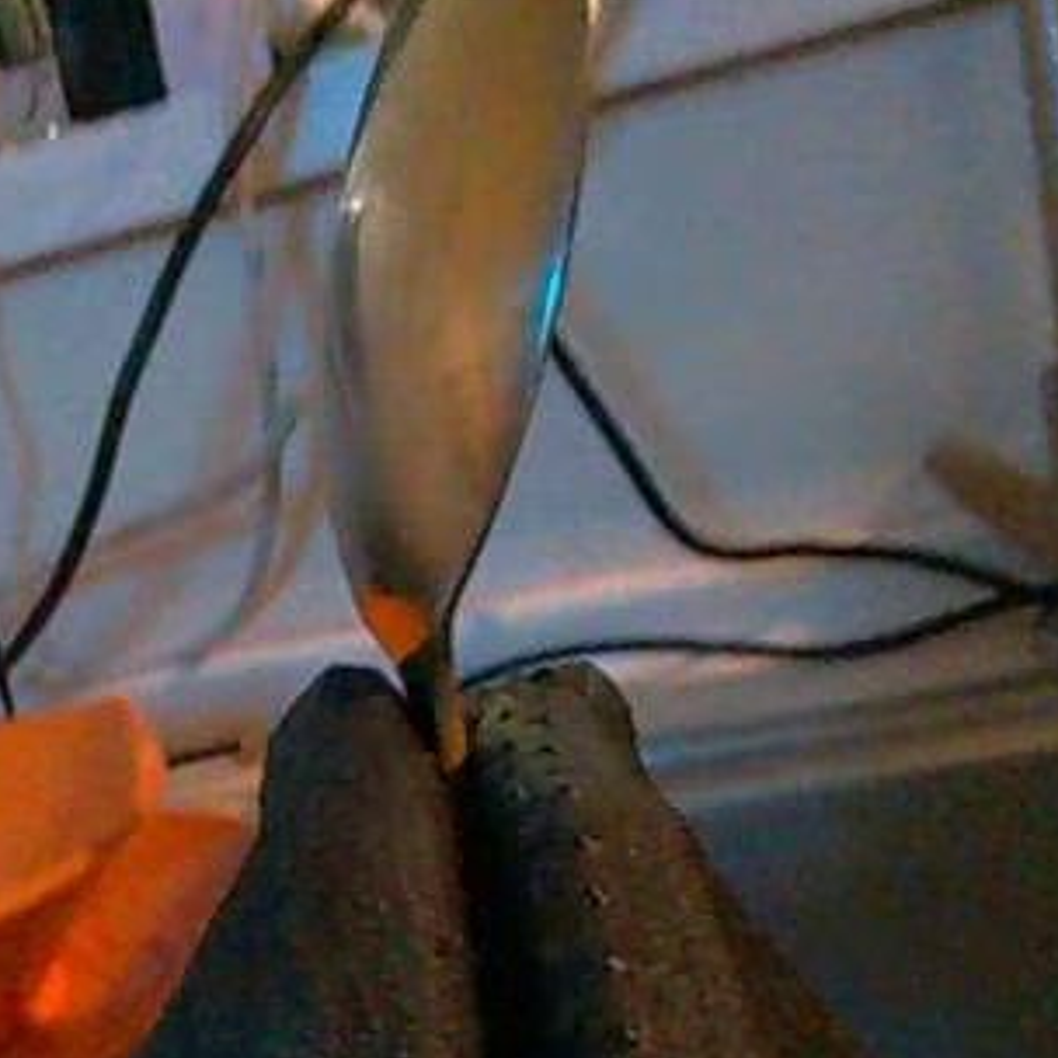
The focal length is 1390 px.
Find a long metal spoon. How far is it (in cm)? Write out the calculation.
Position in the image: (457, 224)
Endpoints: (331, 251), (561, 291)
Size in pixels = √((561 - 331)² + (291 - 251)²) = 233 px
True size ≈ 1.8 cm
Distance = focal length × true size / size in pixels = 1390 × 1.8 / 233 = 10.7 cm
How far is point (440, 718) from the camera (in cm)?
9.5
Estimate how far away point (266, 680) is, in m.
0.537
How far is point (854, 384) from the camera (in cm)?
46.1
